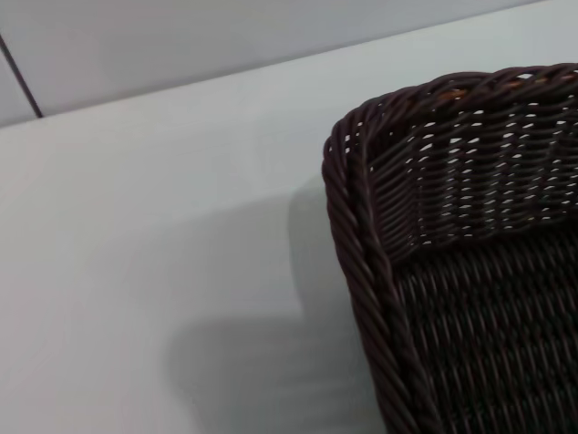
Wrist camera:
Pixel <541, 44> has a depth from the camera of 0.427m.
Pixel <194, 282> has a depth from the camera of 0.334m.
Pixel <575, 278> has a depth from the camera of 0.310m.
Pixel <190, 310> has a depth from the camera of 0.324m.
